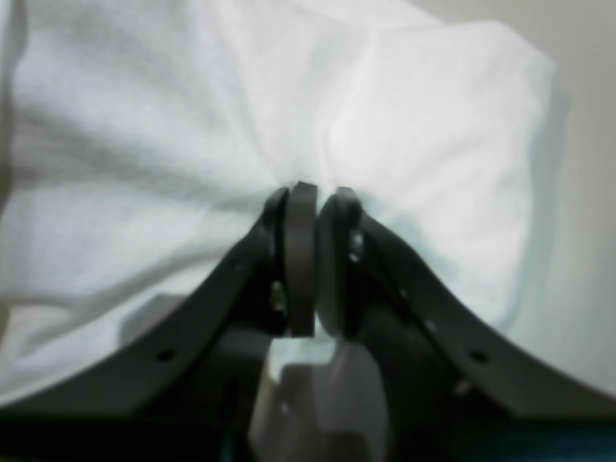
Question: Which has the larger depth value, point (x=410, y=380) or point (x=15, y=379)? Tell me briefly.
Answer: Probably point (x=15, y=379).

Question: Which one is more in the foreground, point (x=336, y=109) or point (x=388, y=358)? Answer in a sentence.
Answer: It's point (x=388, y=358).

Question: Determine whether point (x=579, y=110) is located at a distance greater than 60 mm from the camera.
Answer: yep

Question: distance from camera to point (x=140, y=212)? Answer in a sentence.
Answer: The camera is 119 mm from point (x=140, y=212).

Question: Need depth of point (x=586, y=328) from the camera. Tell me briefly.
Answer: Estimated at 116 mm.

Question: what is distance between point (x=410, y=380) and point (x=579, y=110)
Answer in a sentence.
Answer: The distance is about 130 mm.

